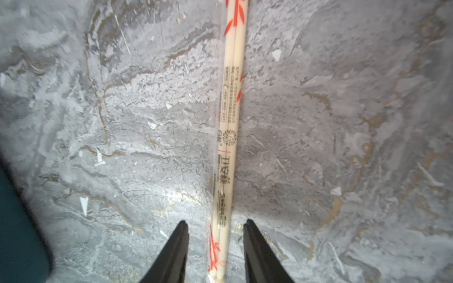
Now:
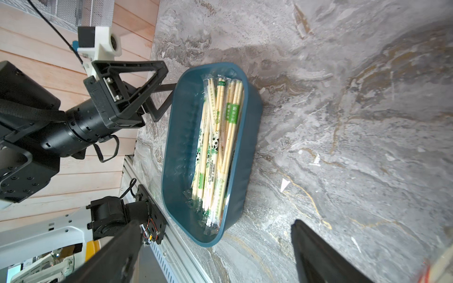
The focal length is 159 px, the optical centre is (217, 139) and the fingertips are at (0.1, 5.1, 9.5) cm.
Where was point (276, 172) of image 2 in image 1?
[70, 193]
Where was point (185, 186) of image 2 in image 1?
out of view
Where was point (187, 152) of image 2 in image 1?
out of view
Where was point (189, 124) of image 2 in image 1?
out of view
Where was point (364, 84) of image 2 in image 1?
[99, 39]
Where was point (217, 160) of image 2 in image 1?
out of view
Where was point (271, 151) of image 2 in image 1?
[52, 166]
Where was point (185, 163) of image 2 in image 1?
out of view
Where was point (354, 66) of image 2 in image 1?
[82, 16]
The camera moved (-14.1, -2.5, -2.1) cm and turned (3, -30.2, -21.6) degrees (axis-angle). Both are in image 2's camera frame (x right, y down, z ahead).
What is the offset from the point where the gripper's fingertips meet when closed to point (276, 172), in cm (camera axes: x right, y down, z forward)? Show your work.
In image 1: (70, 193)
Lens distortion: small
With the camera's turn undone = (70, 193) rotated by (-3, 30.2, 21.6) degrees = (172, 157)
Shift in x = 172 - 276 = -104 px
Pixels from centre = 172 - 217 = -45 px
Depth = (focal length × move right - pixels from centre × move ahead) / shift = (159 × (-14.1) - (-45) × (-2.1)) / (-104) = (-2241.9 - 94.5) / (-104) = -2336.4 / (-104) = 22.5 cm
Right of the camera ≈ 8.3 cm
Down from the camera ≈ 4.3 cm
Offset = (right, down, depth) - fingertips = (8.3, 4.3, 22.5) - (0.1, 5.1, 9.5) = (8.2, -0.8, 13.0) cm
Between the fingers? no
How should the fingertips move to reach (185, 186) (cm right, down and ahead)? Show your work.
In image 1: out of view, so can't triangulate
Depth by eye ≈ 33.9 cm
Right of the camera ≈ -7.0 cm
Down from the camera ≈ 9.3 cm
Offset = (right, down, depth) - fingertips = (-7.0, 9.3, 33.9) - (0.1, 5.1, 9.5) = (-7.1, 4.2, 24.4) cm
Between the fingers? no
